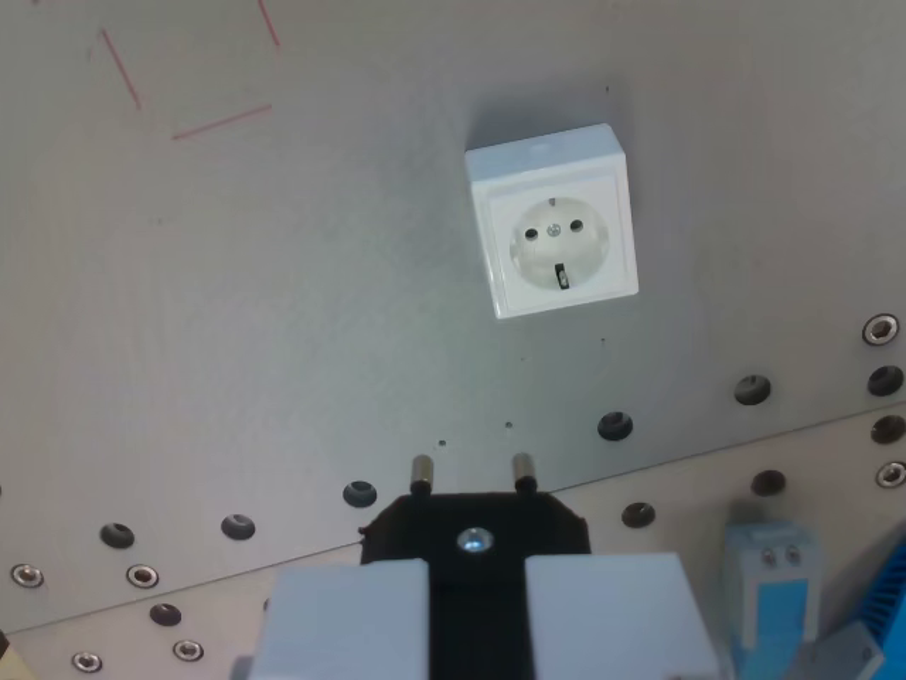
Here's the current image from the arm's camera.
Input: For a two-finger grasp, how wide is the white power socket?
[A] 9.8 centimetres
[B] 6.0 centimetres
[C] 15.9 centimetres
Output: B
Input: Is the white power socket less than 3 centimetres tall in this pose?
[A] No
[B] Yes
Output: A
